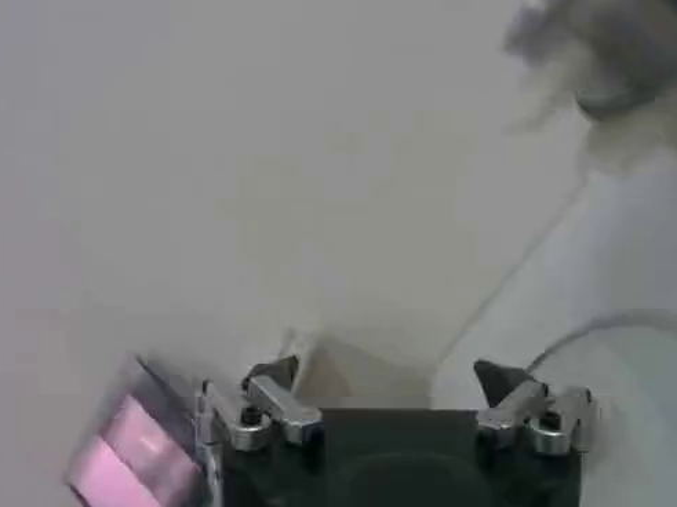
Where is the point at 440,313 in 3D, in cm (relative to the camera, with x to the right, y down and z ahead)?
(16.5, 9.6, 72.3)

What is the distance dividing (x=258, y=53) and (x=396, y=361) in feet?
1.708

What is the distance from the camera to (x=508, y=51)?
0.580 meters

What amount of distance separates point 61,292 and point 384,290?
0.521 meters

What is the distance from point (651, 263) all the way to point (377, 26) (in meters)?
0.444

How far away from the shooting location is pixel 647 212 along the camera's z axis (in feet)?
1.320

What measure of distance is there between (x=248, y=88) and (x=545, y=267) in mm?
478

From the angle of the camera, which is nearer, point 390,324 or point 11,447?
point 390,324

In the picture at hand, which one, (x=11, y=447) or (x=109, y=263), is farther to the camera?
(x=11, y=447)

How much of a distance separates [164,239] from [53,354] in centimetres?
30.0

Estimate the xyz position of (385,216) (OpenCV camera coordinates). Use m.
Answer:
(0.072, -0.055, 0.687)

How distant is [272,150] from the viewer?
26.94 inches

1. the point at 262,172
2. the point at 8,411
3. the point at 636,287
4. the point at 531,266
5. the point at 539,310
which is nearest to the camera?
the point at 636,287

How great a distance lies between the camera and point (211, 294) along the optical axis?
0.759 metres

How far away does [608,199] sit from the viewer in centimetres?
48.0

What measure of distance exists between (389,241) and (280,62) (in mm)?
301

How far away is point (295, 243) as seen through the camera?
2.370 ft

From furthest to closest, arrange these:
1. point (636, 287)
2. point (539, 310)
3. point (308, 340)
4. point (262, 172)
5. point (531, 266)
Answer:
point (308, 340) > point (262, 172) > point (531, 266) > point (539, 310) > point (636, 287)

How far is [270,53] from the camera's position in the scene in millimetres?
640

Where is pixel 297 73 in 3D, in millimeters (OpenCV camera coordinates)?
(-57, -252, 642)

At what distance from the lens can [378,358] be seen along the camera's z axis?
0.762m

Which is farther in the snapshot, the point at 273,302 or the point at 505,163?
the point at 273,302

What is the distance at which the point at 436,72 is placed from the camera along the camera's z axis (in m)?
0.609
